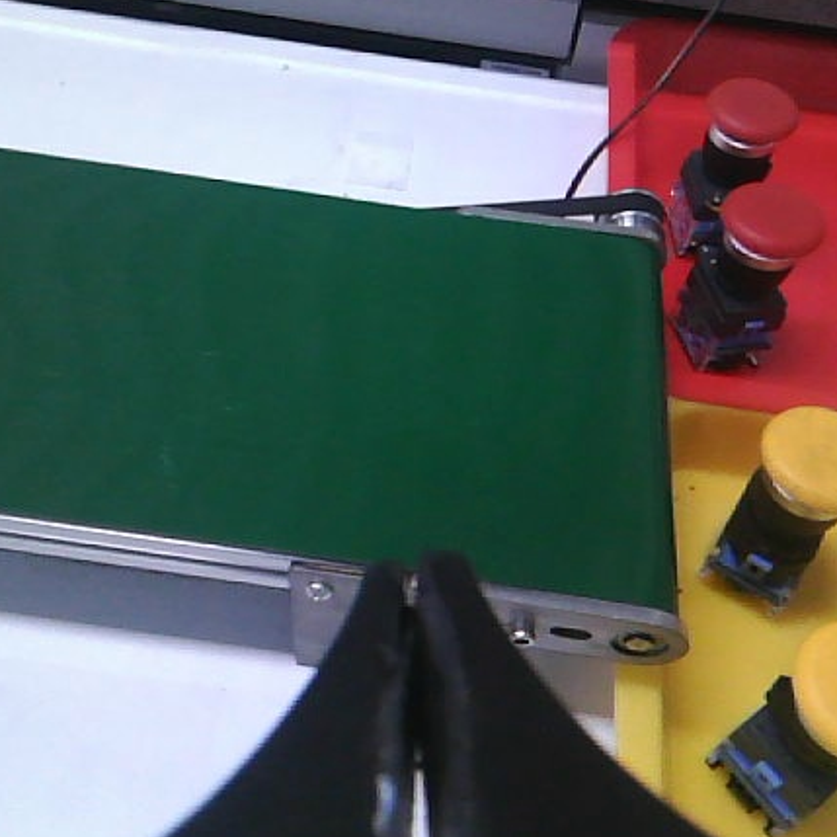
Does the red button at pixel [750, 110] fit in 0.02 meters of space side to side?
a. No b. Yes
a
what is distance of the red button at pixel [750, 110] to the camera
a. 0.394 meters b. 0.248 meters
a
